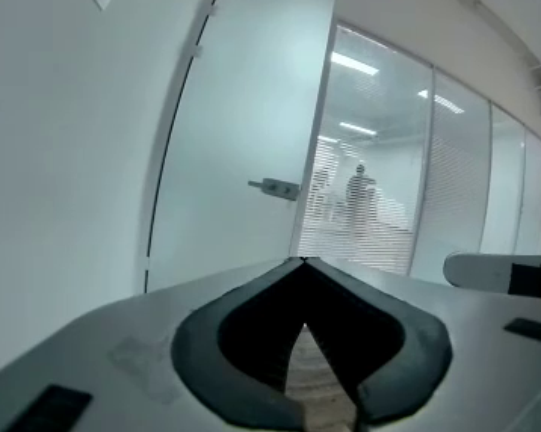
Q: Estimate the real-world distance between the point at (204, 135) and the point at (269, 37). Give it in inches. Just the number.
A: 25.5
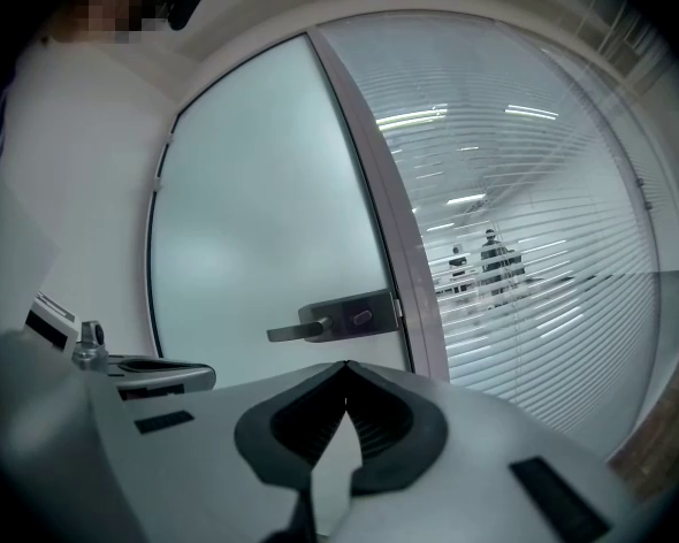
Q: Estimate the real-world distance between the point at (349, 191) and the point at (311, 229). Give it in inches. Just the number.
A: 4.1
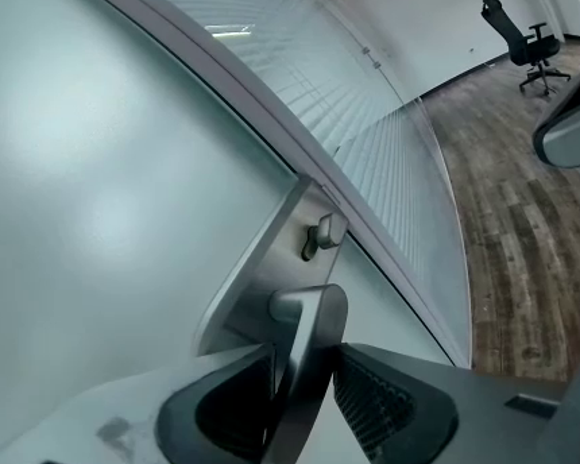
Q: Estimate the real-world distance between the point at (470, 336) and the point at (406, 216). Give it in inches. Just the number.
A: 29.3
